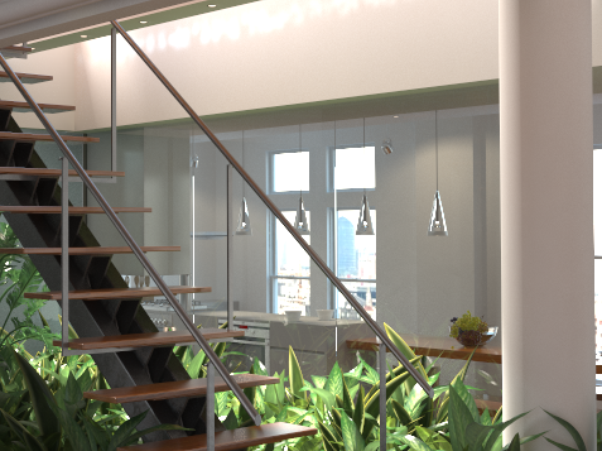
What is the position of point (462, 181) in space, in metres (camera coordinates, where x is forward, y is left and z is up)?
(5.49, -0.77, 0.21)

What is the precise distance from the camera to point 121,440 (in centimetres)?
391

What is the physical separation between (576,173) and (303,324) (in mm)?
2477

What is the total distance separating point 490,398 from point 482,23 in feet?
5.74

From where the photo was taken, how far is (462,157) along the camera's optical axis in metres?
5.49

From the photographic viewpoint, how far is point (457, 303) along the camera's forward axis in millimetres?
5514

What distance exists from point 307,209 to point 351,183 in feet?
1.16

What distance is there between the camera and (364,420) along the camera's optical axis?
182 inches

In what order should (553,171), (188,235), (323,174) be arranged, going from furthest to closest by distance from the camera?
(188,235)
(323,174)
(553,171)

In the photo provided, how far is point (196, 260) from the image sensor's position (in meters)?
6.90

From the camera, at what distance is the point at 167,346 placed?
419 cm

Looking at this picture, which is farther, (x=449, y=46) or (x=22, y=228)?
(x=449, y=46)

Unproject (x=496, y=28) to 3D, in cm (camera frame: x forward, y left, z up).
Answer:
(517, -89, 90)

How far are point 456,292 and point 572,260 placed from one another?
1.47 m

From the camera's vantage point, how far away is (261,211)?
6483mm

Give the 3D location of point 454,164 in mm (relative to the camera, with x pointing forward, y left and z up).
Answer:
(5520, -743, 296)

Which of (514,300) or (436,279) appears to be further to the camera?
(436,279)

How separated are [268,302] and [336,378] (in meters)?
1.33

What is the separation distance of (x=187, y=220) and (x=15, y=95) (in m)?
1.47

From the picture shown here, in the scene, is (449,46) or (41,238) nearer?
(41,238)

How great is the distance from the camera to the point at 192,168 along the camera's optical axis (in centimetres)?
693

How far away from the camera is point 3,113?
5099 millimetres

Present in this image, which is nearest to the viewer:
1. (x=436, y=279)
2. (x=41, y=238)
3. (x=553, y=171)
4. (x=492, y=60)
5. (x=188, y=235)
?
(x=553, y=171)
